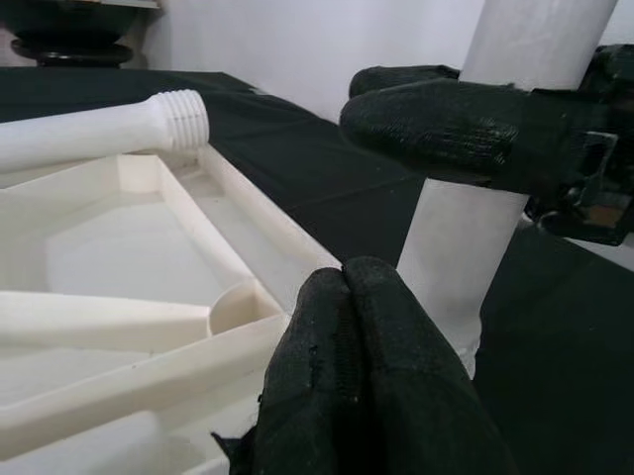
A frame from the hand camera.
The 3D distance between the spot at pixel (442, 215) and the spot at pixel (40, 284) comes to 0.20 metres.
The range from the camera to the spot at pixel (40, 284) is 0.21 metres.
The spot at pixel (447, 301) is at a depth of 0.17 metres.
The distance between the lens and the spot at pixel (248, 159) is 0.45 metres.
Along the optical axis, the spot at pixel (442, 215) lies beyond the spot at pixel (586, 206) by 0.04 metres.
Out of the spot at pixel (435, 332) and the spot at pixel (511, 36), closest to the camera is the spot at pixel (435, 332).
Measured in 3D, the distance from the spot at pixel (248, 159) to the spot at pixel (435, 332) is 0.41 metres.
